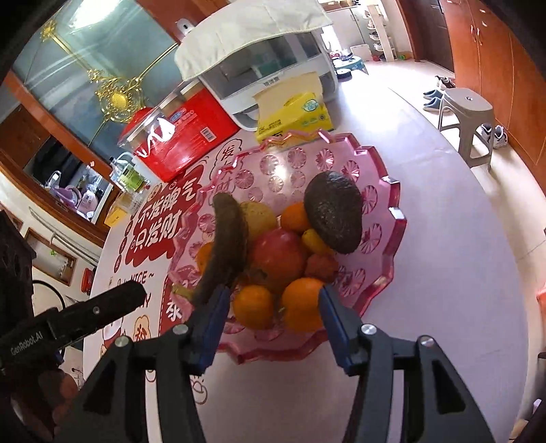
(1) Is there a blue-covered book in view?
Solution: No
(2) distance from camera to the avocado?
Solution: Approximately 6.8 in
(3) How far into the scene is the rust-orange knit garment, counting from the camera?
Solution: No rust-orange knit garment in view, so I can't say.
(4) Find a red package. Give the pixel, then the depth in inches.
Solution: (184, 133), 18.2 in
